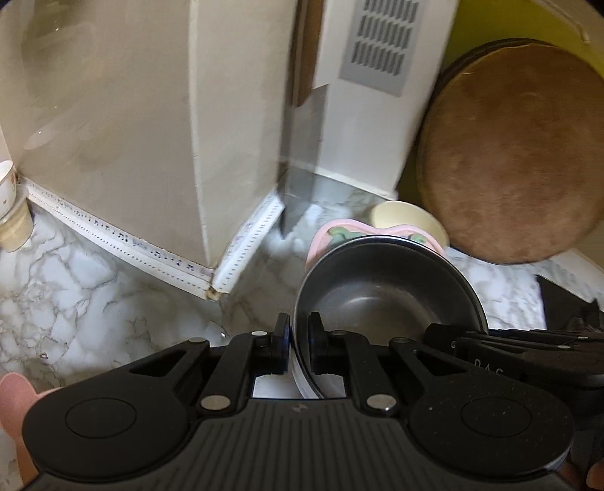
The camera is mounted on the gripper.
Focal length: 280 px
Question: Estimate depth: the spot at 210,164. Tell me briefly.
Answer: The camera is separated from the spot at 210,164 by 0.181 m.

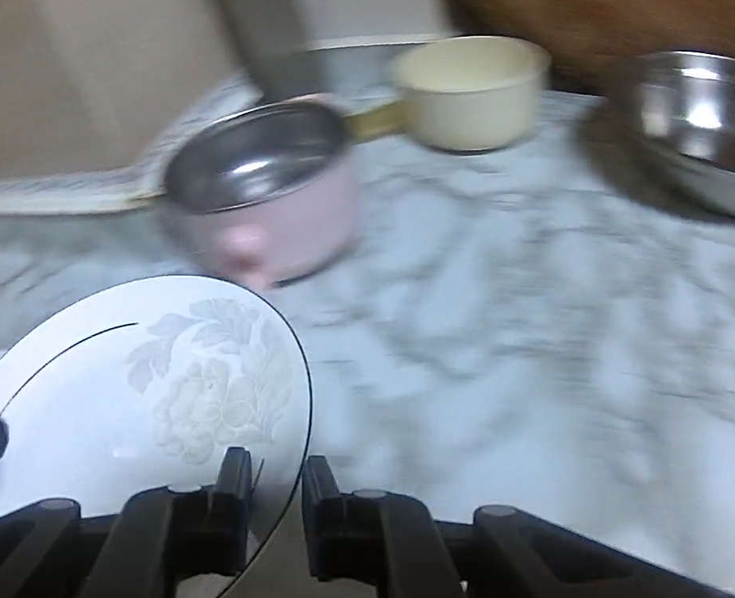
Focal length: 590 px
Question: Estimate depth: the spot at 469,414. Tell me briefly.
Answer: The camera is separated from the spot at 469,414 by 0.269 m.

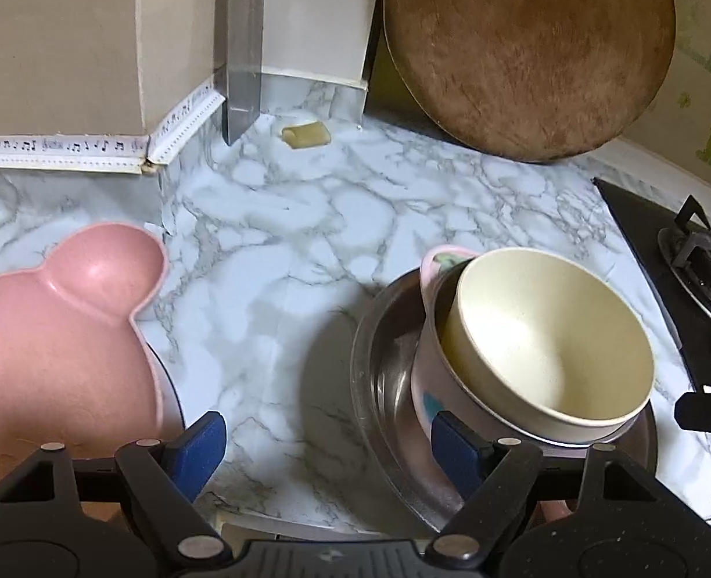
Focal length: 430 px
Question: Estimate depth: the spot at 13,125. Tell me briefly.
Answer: The camera is separated from the spot at 13,125 by 0.262 m.

